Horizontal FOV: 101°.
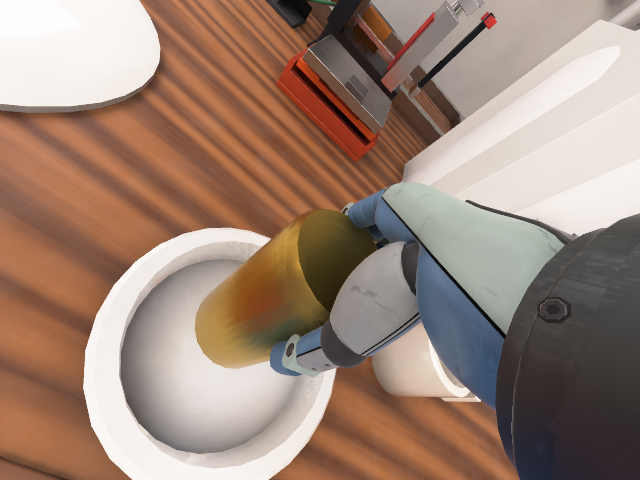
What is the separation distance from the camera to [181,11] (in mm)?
435

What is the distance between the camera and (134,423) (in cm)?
16.3

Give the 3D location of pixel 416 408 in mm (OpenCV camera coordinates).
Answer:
(140, 245, 384)

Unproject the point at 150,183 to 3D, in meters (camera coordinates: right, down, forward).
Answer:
(-0.184, -0.061, 0.286)

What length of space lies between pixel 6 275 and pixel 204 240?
136 mm

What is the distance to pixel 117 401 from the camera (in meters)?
0.163

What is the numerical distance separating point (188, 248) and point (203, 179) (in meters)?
0.134

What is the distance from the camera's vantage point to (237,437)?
0.741 ft

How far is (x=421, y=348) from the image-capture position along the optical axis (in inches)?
12.34

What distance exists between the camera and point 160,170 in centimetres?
29.9

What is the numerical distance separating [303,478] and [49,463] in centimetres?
20.1

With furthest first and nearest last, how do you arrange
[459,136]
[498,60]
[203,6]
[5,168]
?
[498,60], [459,136], [203,6], [5,168]

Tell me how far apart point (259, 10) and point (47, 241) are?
0.651m

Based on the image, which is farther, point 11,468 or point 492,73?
point 492,73

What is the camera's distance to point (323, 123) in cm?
53.4

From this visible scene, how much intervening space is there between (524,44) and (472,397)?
1793 millimetres

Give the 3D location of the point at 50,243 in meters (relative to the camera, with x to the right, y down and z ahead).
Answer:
(-0.221, 0.003, 0.217)

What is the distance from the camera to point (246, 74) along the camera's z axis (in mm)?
470

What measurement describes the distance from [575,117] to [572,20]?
151.9 cm

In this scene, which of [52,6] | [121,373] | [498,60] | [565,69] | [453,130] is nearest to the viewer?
[121,373]

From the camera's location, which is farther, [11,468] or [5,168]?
[5,168]

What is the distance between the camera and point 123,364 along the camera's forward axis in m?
0.201

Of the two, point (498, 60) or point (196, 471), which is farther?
point (498, 60)
